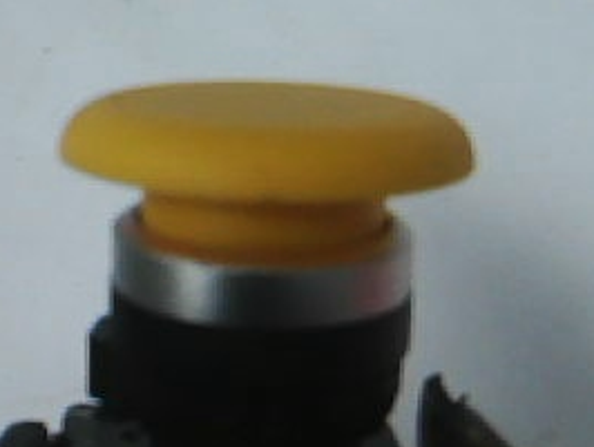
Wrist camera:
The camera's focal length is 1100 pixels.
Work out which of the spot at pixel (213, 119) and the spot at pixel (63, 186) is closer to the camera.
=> the spot at pixel (213, 119)
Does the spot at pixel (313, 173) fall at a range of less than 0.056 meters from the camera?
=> no
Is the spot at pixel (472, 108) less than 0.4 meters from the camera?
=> yes
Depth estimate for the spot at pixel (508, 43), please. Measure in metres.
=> 0.245 meters
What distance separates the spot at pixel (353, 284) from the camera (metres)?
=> 0.097 meters
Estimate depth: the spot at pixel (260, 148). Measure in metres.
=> 0.092 meters
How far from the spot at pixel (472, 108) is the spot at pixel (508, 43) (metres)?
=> 0.016 meters
